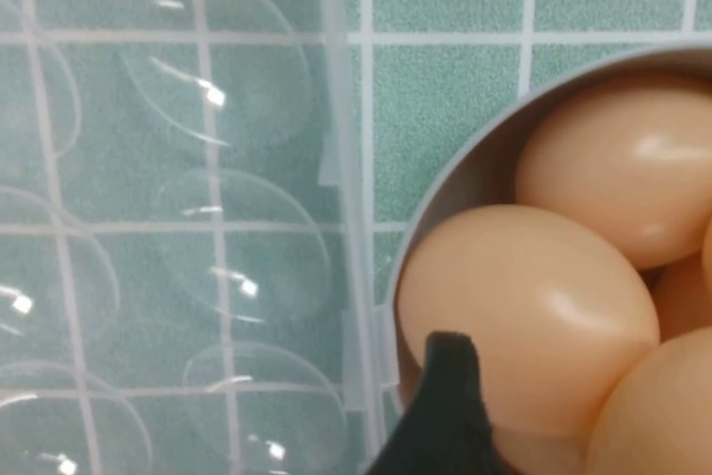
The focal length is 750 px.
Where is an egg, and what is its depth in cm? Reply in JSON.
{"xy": [637, 159], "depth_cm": 15.2}
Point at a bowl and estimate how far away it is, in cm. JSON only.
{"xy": [476, 177], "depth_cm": 18.0}
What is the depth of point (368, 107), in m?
0.18
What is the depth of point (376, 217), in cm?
19.1
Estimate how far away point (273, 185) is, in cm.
18.7
